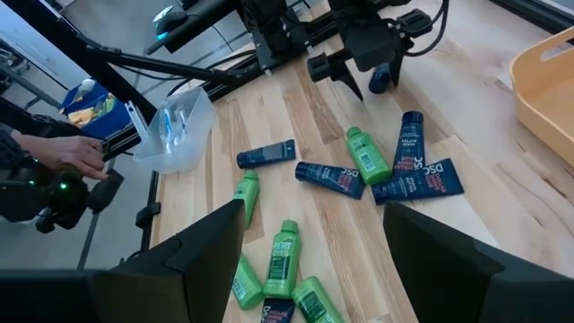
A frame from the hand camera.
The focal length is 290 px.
**Question:** left or right: which way does the dark navy tube located at column 433, row 182 go to reach the yellow bin located at column 543, row 75?
**Answer:** Right.

**Question:** In this view, is the green bottle located at column 283, row 263 located to the left of the fingertips? Answer yes or no.
**Answer:** Yes.

**Question:** The yellow bin located at column 543, row 75 stays where it is. Does the dark navy tube located at column 433, row 182 need to move up or down in the image to get there?
**Answer:** Up.

